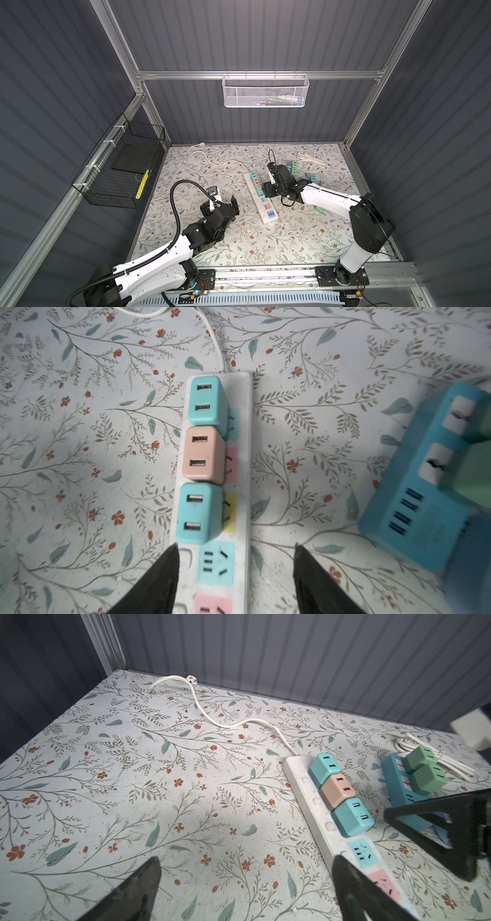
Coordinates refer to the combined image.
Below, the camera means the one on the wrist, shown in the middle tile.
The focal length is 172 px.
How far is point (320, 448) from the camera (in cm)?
19.4
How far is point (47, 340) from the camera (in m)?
0.301
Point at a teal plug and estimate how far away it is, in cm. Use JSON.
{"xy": [199, 513], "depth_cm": 12.3}
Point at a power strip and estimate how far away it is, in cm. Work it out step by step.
Pixel: (244, 466)
Edges: (174, 492), (251, 493)
Size in pixels = √((251 - 174)² + (493 - 492)²) = 77 px
Physical size ≈ 7.7 cm
Depth = focal length × physical size / size in pixels = 172 × 7.7 / 77 = 17.2 cm
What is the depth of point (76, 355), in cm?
28.3
